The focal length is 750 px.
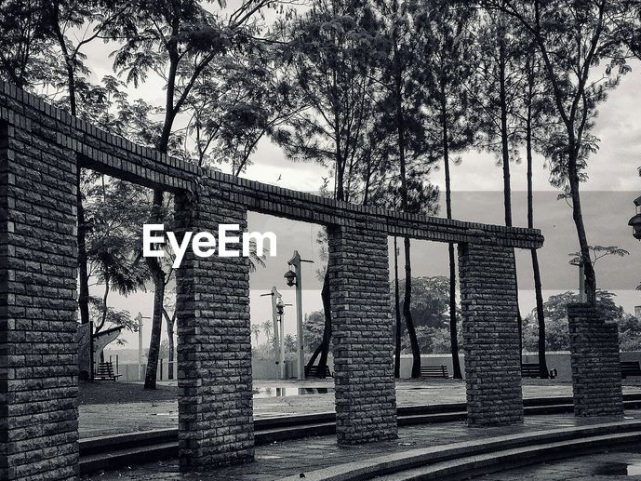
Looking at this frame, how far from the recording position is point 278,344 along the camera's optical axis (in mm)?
33578

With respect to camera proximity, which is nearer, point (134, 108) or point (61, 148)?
point (61, 148)

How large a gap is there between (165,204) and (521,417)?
1069cm

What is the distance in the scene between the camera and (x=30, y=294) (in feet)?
17.9

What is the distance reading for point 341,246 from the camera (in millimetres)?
9645

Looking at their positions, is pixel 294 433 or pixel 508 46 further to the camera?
pixel 508 46

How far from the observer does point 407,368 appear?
3213cm

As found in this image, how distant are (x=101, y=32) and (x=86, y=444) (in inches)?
426

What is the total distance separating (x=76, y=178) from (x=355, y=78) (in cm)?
1934

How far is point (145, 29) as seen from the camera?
16209 mm

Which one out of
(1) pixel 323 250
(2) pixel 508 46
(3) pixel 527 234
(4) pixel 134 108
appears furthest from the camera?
(1) pixel 323 250

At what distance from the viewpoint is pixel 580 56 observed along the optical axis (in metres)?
22.1

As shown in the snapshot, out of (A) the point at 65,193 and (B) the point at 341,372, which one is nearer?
(A) the point at 65,193

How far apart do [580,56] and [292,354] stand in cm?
2114

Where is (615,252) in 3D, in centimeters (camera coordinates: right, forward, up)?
(1036, 2687, -42)

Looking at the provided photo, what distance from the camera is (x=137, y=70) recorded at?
17068 mm

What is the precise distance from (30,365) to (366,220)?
5.52 m

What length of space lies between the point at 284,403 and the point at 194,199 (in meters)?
8.72

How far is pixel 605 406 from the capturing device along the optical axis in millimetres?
13238

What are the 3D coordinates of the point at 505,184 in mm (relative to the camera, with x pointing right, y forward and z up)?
(6208, 25519, 1882)

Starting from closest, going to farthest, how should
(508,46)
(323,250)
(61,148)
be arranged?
(61,148)
(508,46)
(323,250)

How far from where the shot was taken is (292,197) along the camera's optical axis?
9.07 m

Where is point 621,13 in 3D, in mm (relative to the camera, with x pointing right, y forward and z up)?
(8347, 21181, 6306)
